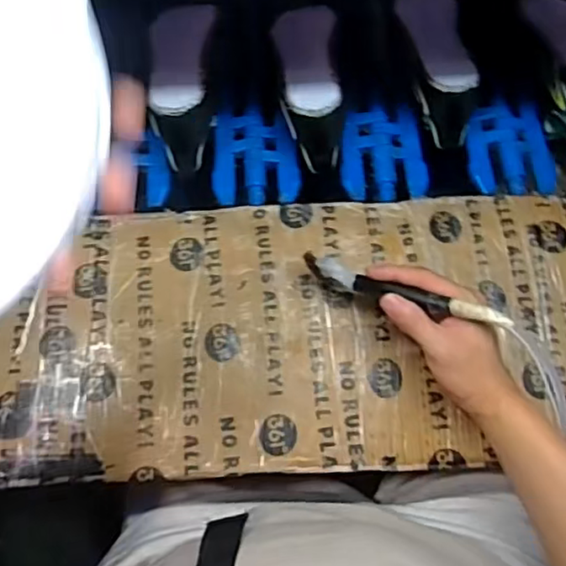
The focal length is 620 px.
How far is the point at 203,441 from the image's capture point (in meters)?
0.559

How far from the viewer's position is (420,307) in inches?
20.15

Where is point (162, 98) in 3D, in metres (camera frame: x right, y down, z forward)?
(-0.117, -0.181, 0.588)

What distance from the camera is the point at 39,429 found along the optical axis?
56.0cm

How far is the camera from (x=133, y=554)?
0.574 metres

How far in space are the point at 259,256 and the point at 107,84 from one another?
0.352m

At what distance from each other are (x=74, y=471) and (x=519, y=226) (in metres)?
0.467

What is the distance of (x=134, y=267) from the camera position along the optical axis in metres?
0.597

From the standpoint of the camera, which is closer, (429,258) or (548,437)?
(548,437)

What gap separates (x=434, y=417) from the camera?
56.8 cm

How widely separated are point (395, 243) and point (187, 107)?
0.791ft

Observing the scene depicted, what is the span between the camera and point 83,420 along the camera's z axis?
563mm

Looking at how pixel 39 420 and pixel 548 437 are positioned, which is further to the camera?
pixel 39 420

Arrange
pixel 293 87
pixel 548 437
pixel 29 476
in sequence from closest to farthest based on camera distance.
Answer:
pixel 548 437 → pixel 29 476 → pixel 293 87

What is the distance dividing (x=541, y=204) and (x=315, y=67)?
26.8 centimetres

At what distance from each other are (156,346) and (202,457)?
105mm

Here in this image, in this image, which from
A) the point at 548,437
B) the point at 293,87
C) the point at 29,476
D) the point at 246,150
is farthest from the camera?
the point at 246,150

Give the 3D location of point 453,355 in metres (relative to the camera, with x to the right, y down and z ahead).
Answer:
(0.136, 0.054, 0.508)

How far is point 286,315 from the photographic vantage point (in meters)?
0.587

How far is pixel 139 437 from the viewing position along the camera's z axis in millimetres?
560

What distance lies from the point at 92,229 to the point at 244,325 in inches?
6.96

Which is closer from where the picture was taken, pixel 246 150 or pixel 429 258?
pixel 429 258

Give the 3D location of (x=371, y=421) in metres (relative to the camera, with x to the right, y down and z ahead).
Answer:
(0.077, 0.117, 0.565)
